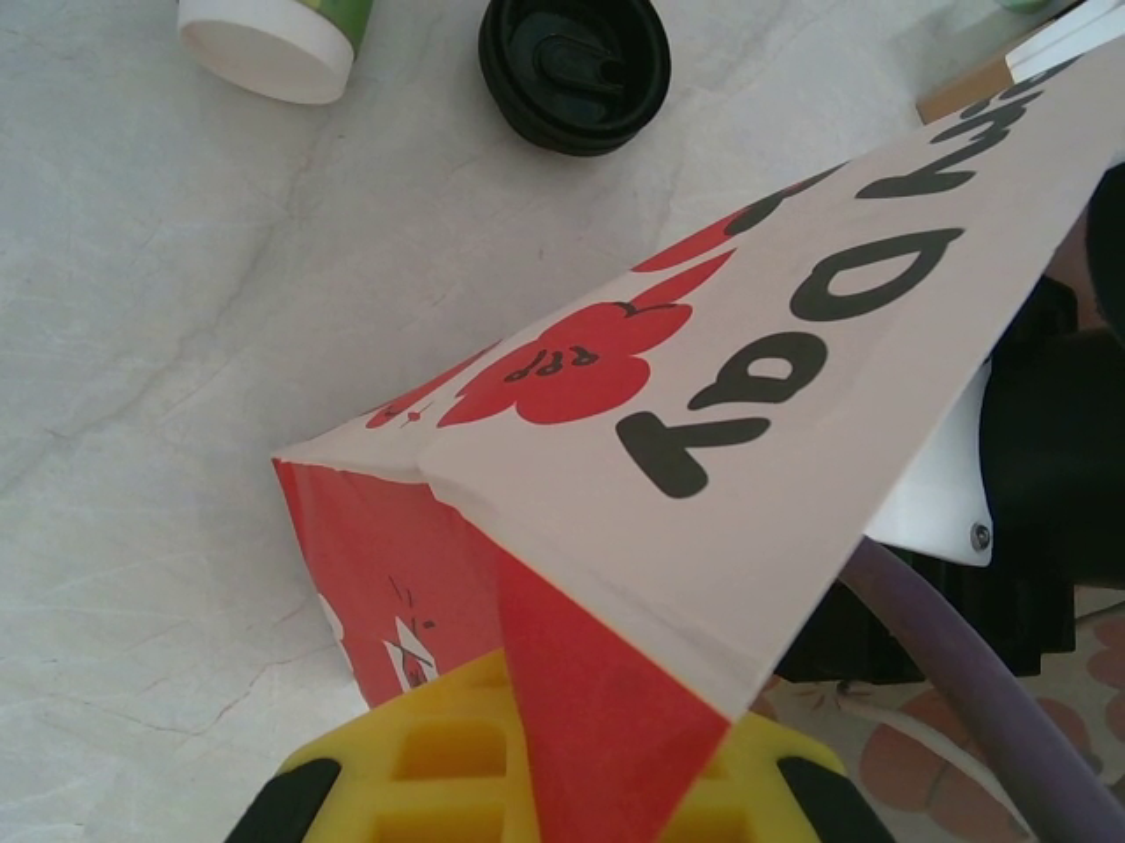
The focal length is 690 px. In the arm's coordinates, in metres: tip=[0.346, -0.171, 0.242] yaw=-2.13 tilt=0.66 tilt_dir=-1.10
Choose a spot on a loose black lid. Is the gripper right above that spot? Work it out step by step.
Loose black lid: pixel (575, 71)
Spot straight below the gripper: (364, 552)
Error right in the picture ~ 0.090 m
Error up in the picture ~ 0.226 m
Picture right, in the arm's axes = (cos(yaw), sin(yaw)) = (cos(-2.13), sin(-2.13)) = (-0.531, -0.848)
Picture up, in the arm's axes = (-sin(yaw), cos(yaw)) = (0.848, -0.531)
Move = error right * picture right + error up * picture up = 0.090 * (-0.531, -0.848) + 0.226 * (0.848, -0.531) = (0.144, -0.196) m
Goal = tip + move = (0.346, -0.171) + (0.144, -0.196) = (0.490, -0.367) m
Distance to move = sqrt(0.144**2 + (-0.196)**2) = 0.243 m
Lined up (within 0.02 m)? 0.243 >= 0.02, so no
